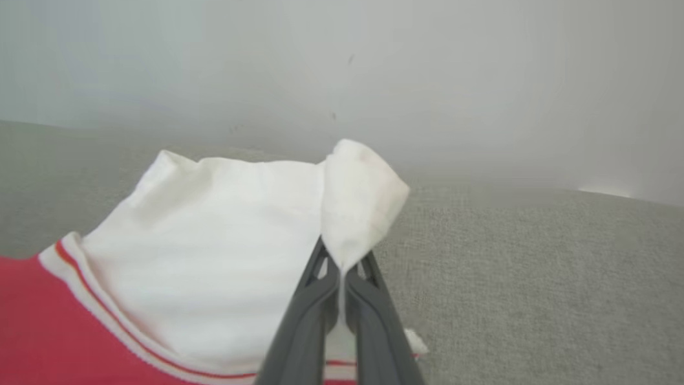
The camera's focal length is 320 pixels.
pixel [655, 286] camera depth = 20.2 cm
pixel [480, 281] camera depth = 20.3 cm
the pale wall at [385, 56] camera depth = 43.6 cm
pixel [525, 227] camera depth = 24.0 cm
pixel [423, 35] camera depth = 40.4 cm
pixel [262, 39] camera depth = 46.2 cm
